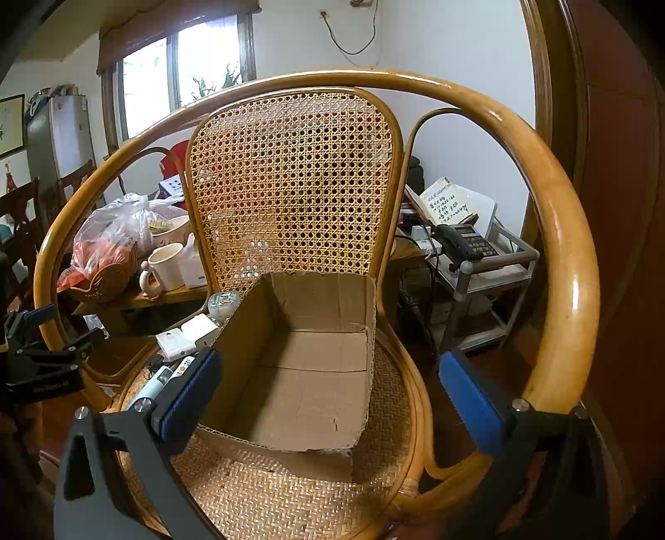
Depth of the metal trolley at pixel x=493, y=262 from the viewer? roughly 561 millimetres
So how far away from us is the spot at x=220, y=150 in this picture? roughly 378 millimetres
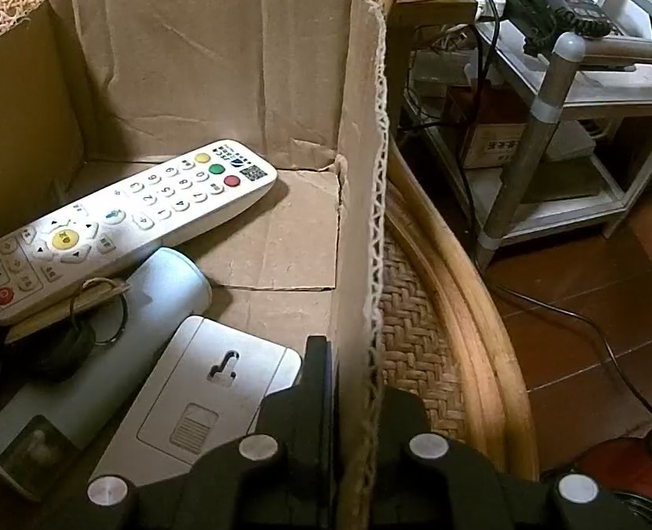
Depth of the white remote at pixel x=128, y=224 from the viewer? roughly 187 millimetres
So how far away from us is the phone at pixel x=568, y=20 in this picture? roughly 428 millimetres
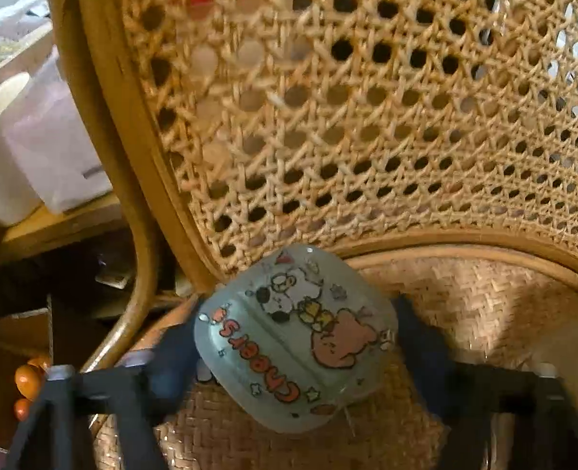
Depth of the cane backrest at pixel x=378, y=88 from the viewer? roughly 82 millimetres
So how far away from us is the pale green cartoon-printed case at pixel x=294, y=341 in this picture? roughly 80 millimetres
